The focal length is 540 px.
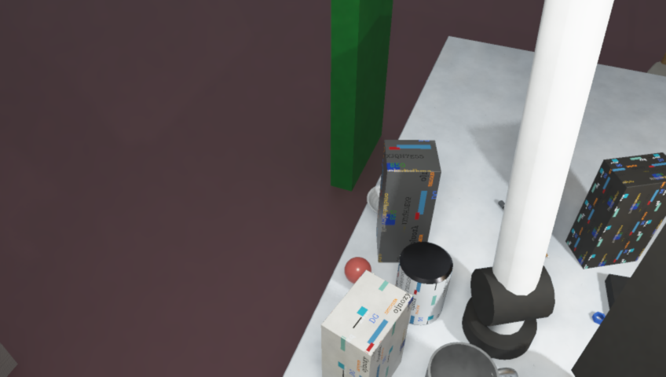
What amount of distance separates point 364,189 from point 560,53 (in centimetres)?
184.2

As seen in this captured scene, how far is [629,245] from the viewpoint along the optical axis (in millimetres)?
843

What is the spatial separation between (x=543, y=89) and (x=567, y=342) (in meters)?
0.419

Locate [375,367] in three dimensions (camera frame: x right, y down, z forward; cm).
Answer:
(4.9, 20.8, 62.5)

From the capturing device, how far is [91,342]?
1.809 metres

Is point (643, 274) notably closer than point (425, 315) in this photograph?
Yes

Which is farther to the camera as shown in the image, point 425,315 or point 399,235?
point 399,235

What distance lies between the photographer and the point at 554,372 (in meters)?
0.741

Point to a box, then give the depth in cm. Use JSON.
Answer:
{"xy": [620, 211], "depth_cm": 77.7}

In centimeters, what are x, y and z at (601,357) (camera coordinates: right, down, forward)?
(27.9, 17.6, 55.9)

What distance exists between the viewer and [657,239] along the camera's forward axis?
45.4 cm

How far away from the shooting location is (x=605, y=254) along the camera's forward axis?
0.848 m

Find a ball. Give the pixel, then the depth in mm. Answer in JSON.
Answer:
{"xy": [356, 269], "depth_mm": 818}

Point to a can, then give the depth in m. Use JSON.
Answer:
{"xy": [425, 280], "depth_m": 0.718}

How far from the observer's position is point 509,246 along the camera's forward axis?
0.655 meters

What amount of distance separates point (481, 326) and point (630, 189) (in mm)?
279

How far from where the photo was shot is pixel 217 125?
2670mm

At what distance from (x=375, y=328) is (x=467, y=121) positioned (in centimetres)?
66.8

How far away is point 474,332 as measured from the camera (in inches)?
29.46
